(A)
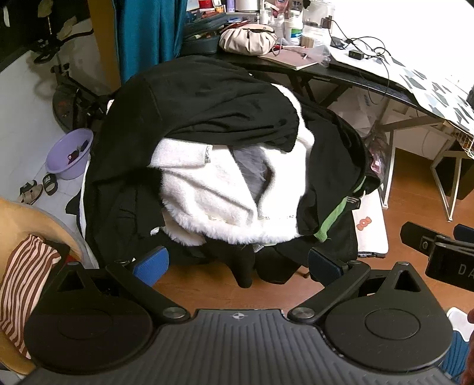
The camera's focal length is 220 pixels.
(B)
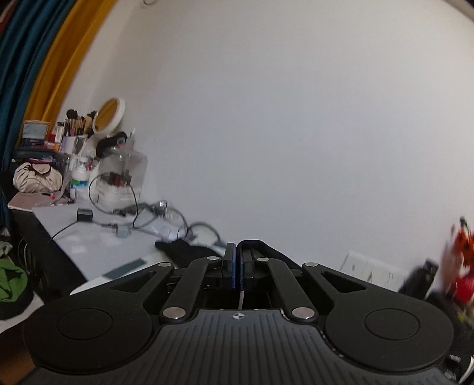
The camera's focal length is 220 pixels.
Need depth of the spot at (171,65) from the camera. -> Approx. 841 mm
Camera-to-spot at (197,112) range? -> Approx. 807 mm
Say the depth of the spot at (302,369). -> Approx. 39 mm
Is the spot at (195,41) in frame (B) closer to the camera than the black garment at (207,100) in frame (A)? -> No
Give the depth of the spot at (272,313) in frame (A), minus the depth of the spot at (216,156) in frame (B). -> -726 mm
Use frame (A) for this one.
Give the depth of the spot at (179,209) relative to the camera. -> Approx. 402 mm
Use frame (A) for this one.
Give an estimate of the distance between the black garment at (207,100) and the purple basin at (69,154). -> Approx. 1521 mm
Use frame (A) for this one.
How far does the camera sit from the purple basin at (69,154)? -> Approx. 1253 mm
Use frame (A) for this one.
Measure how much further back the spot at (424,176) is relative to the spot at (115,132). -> Approx. 925 mm
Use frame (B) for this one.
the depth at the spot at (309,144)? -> Approx. 700 mm
